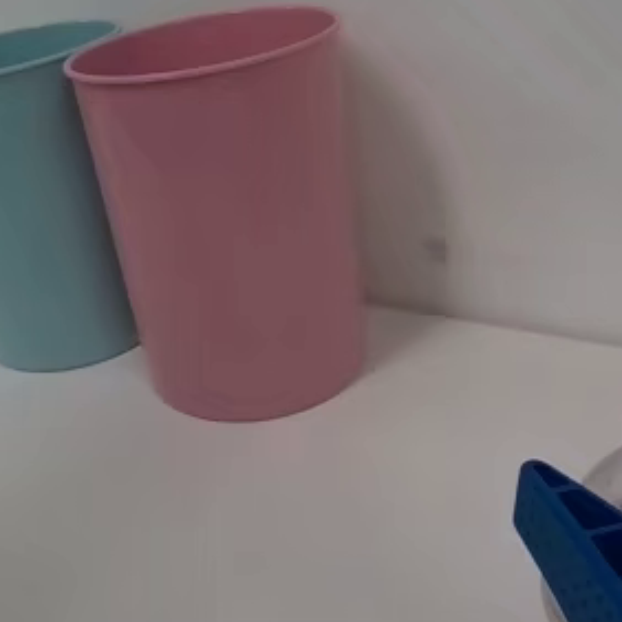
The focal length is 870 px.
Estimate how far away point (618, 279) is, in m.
0.516
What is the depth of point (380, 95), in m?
0.559
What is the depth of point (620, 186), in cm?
49.4
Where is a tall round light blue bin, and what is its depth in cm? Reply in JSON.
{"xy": [9, 164], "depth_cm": 55.6}
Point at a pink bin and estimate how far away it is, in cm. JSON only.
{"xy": [226, 184], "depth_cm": 46.4}
